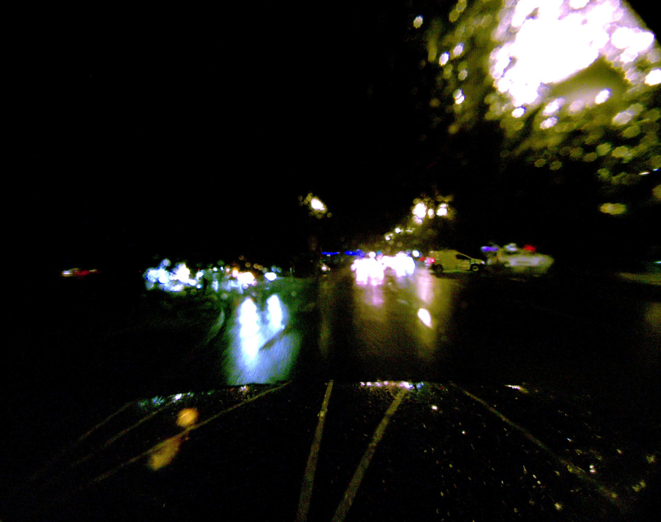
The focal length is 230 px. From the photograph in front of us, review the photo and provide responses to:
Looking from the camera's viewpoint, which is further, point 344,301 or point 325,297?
point 325,297

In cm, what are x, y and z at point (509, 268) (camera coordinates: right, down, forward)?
(1630, 46, 2129)

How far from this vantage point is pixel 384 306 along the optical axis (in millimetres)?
7852

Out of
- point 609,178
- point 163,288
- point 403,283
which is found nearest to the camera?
point 609,178

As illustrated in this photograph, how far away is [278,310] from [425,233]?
39.0m

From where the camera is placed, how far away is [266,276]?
13077 mm

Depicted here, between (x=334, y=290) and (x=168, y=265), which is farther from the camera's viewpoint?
(x=168, y=265)

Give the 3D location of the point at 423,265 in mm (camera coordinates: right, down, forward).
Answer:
(7881, 170, 19914)

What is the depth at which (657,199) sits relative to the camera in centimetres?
717

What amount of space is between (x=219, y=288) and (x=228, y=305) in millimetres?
8876

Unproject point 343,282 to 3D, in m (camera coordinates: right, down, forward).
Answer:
(0.82, 1.32, 16.62)

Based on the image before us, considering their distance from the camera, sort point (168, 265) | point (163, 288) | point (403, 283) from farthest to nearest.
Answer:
point (168, 265), point (163, 288), point (403, 283)

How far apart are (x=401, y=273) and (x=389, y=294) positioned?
1074 cm

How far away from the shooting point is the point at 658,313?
18.1ft

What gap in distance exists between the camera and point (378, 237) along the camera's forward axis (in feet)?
148

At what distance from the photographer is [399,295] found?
9.88 m

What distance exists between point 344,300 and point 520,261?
2046 centimetres

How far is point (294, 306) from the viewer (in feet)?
28.8

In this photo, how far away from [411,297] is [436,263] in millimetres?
11842

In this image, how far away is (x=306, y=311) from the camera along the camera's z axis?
786 centimetres

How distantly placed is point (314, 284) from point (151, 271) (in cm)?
3205

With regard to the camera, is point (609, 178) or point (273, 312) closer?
point (273, 312)

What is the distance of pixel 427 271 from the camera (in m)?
19.8
